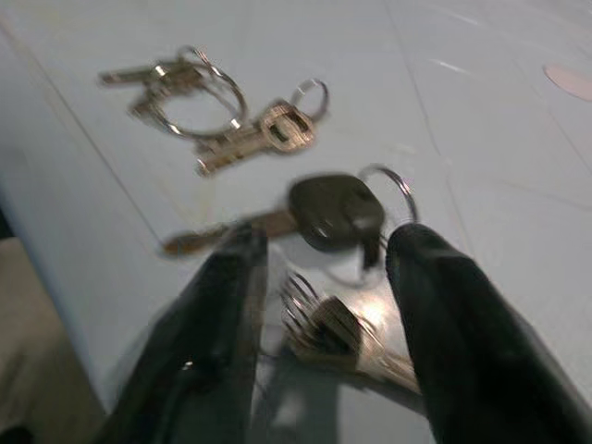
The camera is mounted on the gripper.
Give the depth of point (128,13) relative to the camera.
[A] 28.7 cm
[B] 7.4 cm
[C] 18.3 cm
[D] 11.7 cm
[C] 18.3 cm
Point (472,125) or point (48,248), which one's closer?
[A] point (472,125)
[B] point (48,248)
[B] point (48,248)
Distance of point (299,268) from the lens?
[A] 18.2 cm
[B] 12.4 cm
[B] 12.4 cm
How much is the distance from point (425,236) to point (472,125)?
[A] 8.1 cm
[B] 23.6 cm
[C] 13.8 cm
[C] 13.8 cm
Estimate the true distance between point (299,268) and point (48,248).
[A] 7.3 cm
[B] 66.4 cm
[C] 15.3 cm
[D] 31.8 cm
[A] 7.3 cm
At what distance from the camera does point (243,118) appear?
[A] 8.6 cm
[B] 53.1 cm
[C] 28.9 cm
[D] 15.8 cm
[D] 15.8 cm
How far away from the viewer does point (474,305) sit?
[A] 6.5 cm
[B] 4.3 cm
[A] 6.5 cm
